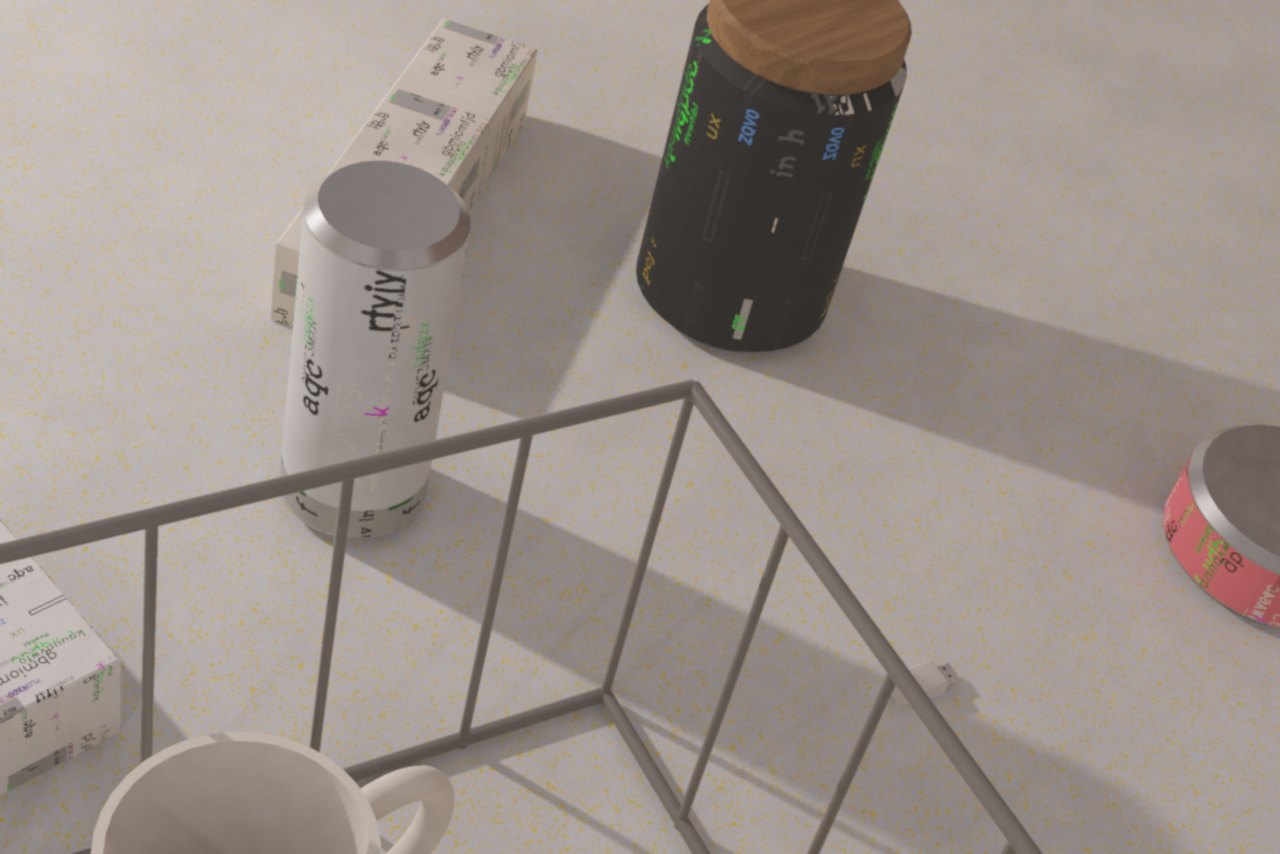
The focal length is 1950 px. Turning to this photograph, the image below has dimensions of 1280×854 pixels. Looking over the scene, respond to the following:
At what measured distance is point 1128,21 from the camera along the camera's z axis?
3.487ft

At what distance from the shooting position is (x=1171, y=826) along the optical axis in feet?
2.21

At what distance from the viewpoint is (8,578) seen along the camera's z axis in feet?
1.99

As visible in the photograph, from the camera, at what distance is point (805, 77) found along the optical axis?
0.71 meters

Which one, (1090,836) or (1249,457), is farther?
(1249,457)

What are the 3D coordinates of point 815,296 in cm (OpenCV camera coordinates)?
(7.1, -5.3, 79.1)

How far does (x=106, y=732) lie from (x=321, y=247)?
6.56 inches

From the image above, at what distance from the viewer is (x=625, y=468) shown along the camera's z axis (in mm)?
745

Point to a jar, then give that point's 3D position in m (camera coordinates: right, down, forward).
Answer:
(769, 165), at (0.049, -0.098, 0.733)

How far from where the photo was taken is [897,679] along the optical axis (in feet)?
1.63

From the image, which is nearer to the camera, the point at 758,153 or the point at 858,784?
the point at 858,784

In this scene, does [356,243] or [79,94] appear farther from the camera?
[79,94]

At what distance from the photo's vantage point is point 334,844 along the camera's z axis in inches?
21.48

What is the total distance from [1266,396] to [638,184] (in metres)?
0.29

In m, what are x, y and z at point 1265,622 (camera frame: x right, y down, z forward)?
(0.239, 0.075, 0.744)

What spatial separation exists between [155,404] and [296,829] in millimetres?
224

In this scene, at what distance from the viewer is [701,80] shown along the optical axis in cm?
73.4

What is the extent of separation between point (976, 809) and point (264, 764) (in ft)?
0.83
